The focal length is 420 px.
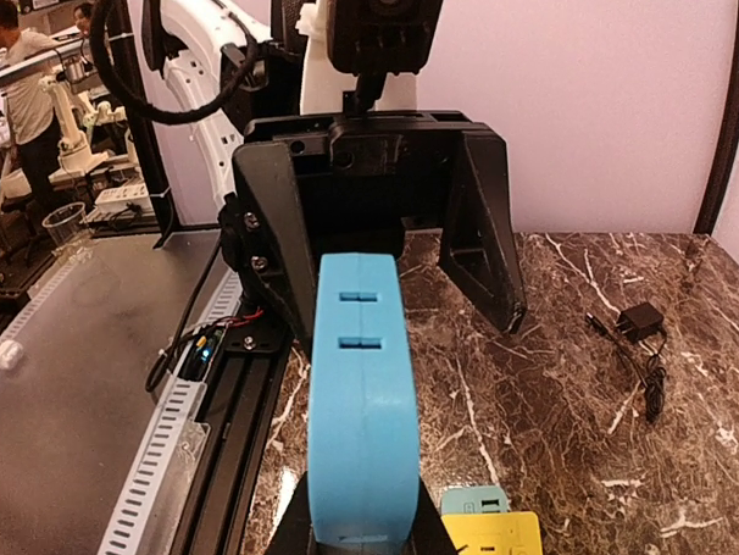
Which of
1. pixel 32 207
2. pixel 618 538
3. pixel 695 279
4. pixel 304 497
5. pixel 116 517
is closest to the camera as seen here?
pixel 304 497

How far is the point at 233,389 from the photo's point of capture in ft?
1.338

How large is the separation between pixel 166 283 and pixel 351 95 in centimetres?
50.7

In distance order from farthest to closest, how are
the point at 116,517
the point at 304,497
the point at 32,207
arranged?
the point at 32,207, the point at 116,517, the point at 304,497

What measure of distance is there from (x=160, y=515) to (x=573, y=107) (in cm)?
72.5

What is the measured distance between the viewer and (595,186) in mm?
621

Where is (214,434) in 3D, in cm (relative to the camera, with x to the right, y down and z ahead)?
(-14.8, 15.0, 36.1)

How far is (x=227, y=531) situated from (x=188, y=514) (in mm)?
37

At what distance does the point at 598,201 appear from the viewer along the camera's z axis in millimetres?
638

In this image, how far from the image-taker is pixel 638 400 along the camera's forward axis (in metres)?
0.353

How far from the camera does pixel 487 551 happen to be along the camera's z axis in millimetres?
188

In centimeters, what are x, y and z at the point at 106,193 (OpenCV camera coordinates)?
(-59.7, -19.2, 80.9)

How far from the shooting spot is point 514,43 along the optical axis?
0.506 meters

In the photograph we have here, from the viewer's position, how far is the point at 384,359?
2.66 inches

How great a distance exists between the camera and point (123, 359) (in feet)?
1.452

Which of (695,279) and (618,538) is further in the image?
(695,279)

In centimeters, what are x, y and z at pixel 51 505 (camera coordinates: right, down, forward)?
(-30.3, 22.0, 27.8)

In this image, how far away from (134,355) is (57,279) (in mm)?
315

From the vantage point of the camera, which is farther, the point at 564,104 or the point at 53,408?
the point at 564,104

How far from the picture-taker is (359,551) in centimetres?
6.7

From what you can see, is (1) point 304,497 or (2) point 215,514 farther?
(2) point 215,514

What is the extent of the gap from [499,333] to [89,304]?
578 millimetres

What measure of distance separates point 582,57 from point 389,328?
2.065ft
